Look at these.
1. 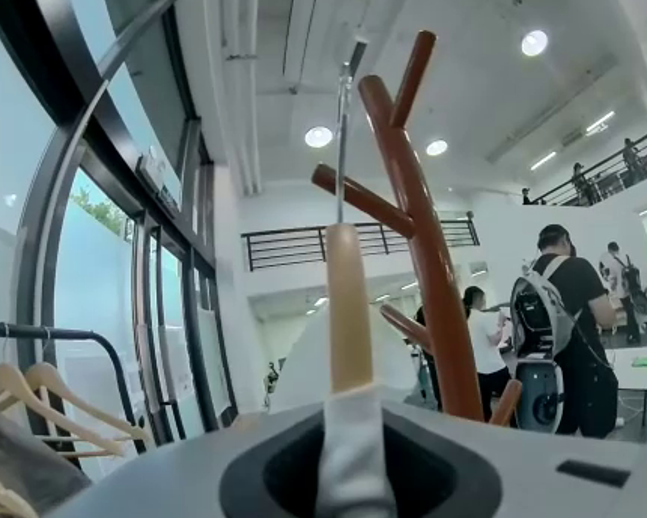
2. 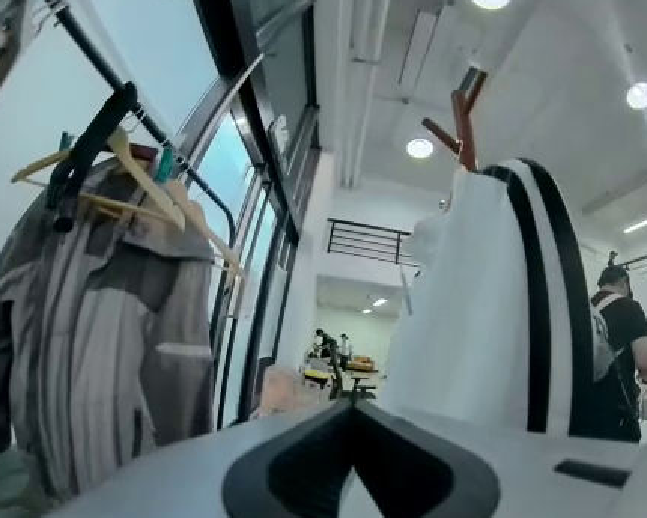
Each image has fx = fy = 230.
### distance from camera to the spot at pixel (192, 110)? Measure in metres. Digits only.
1.01

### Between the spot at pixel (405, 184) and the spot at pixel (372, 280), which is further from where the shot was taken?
spot at pixel (405, 184)

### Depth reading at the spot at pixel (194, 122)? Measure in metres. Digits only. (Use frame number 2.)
0.99

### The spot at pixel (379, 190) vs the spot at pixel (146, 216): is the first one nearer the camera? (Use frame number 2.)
No

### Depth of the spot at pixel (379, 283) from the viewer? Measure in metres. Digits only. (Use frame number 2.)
4.65

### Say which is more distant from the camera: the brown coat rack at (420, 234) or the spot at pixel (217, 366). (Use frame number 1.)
spot at pixel (217, 366)

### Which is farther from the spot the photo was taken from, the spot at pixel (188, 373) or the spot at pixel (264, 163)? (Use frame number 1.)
spot at pixel (264, 163)

